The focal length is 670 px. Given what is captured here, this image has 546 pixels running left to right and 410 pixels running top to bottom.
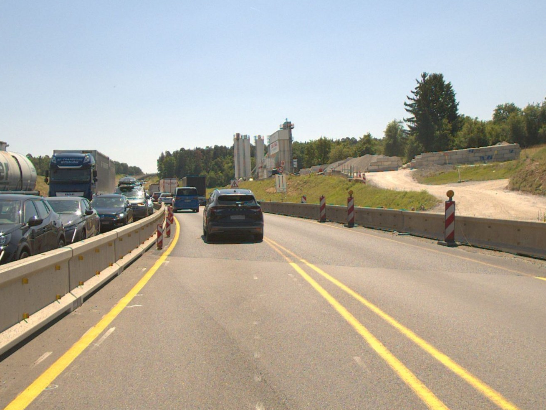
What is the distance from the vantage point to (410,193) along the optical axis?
182 feet

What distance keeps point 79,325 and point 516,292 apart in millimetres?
6350

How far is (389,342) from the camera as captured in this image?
6.97m

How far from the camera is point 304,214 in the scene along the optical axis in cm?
3851

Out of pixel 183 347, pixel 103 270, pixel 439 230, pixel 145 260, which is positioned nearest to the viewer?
pixel 183 347

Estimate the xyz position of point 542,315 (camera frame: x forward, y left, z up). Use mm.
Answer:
(8429, -3344, -1303)

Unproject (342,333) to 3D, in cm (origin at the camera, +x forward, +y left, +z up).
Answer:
(755, -78, -136)

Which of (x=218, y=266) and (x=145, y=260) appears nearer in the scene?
(x=218, y=266)

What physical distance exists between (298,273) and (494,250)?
6232 mm

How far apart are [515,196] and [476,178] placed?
61.3ft

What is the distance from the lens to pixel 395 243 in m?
19.6

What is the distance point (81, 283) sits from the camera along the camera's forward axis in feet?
31.4

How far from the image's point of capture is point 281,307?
9.20 metres

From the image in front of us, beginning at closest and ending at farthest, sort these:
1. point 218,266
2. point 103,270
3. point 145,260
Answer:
point 103,270 → point 218,266 → point 145,260

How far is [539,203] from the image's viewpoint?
4266 cm

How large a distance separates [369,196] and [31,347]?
56212 millimetres

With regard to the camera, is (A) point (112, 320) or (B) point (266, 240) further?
(B) point (266, 240)

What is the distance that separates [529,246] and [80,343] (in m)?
11.6

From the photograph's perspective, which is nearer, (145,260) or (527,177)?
(145,260)

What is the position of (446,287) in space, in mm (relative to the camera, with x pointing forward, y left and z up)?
(10783, -2756, -1253)

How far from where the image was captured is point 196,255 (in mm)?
16919

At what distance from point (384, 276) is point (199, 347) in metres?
5.93

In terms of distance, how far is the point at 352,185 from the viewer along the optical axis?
243ft
